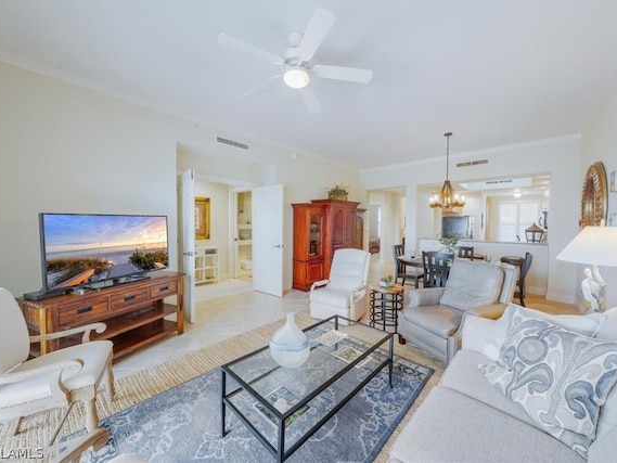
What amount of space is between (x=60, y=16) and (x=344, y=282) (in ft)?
12.0

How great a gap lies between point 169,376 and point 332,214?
3.65 meters

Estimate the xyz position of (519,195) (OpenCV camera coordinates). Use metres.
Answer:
(6.75, -1.14, 7.96)

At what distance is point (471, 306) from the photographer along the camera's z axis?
254 cm

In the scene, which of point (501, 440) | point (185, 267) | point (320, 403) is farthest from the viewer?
point (185, 267)

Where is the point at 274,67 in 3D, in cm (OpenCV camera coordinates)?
(-31, -154, 240)

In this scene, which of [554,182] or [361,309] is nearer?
[361,309]

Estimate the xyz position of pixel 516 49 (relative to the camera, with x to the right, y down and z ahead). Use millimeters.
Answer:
(1709, -1493, 2049)

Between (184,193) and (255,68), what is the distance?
1858 mm

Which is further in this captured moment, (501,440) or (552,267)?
(552,267)

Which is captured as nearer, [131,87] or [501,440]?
[501,440]

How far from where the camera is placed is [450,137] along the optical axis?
4.12 m

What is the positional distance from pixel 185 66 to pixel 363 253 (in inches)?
114

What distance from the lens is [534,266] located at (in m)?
4.77

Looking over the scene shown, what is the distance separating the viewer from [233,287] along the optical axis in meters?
5.19

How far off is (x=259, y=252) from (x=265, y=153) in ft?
6.03

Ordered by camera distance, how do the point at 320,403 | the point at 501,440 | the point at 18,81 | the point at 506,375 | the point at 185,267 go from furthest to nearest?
the point at 185,267, the point at 18,81, the point at 320,403, the point at 506,375, the point at 501,440

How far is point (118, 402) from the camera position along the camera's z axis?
1917mm

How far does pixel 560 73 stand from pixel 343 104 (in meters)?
2.10

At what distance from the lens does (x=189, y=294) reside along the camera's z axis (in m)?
3.37

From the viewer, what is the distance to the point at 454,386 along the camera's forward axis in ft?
4.59

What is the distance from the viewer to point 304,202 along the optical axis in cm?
538

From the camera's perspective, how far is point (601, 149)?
289 cm
